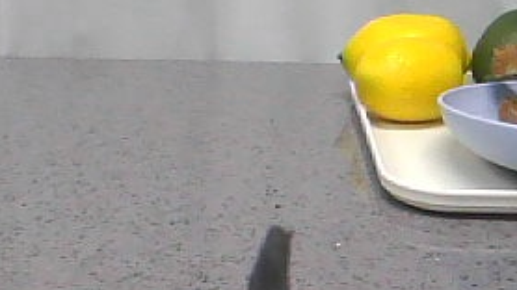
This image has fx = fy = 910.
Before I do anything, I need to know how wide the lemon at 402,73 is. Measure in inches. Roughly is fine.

Just about 3 in.

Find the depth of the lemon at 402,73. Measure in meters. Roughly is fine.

Close to 0.58 m.

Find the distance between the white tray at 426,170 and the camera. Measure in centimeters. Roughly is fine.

51 cm.

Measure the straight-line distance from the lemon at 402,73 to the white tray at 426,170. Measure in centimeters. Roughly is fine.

I'd say 9 cm.

